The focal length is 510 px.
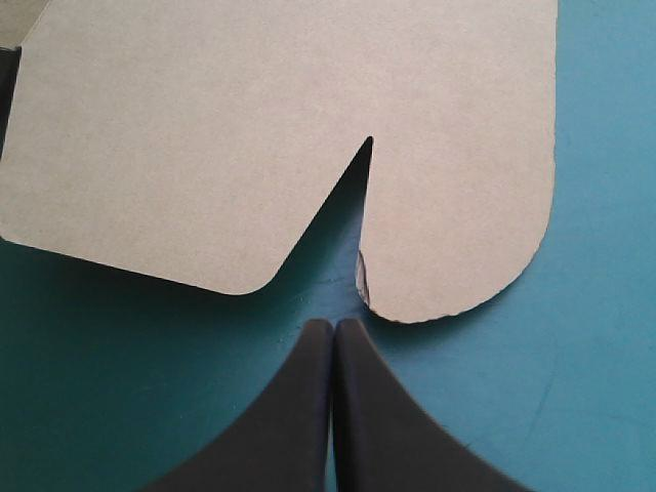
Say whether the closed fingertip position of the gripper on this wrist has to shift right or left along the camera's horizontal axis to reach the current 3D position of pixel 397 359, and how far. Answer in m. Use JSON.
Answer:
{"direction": "right", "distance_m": 0.031}

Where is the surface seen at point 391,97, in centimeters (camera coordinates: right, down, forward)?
(3.7, -7.2, 29.3)

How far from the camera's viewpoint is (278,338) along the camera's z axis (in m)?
0.241

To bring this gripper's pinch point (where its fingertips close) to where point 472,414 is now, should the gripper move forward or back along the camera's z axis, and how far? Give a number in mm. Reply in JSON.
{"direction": "forward", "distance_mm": 98}

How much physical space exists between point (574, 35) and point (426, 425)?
0.315 metres

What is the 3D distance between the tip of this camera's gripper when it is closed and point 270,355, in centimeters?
12.3

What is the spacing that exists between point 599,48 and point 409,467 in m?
0.323

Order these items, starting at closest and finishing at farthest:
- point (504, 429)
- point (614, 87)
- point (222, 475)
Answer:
1. point (222, 475)
2. point (504, 429)
3. point (614, 87)

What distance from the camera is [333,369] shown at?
10.0 cm

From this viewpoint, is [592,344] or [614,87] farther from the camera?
[614,87]

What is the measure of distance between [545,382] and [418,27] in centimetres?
21.4

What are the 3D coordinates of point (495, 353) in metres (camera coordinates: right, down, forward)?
(0.077, 0.060, 0.232)

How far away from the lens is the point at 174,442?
8.79 inches

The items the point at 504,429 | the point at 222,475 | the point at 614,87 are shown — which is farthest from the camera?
the point at 614,87

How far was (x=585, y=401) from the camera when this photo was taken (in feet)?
0.724

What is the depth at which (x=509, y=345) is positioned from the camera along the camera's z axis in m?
0.233

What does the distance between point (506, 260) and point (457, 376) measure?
0.207 ft

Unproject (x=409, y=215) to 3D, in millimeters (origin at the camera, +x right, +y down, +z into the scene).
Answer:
(43, -3, 266)

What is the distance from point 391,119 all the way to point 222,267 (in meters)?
0.125

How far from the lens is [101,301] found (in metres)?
0.256

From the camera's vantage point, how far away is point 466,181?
0.896 ft

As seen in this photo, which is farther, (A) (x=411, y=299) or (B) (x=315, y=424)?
(A) (x=411, y=299)

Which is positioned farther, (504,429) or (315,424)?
(504,429)

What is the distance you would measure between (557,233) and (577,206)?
2.0 cm

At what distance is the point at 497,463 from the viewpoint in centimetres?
21.1

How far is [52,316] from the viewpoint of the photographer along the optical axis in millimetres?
254

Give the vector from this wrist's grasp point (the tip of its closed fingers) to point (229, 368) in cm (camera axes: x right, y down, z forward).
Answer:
(-4.7, 3.6, 11.4)
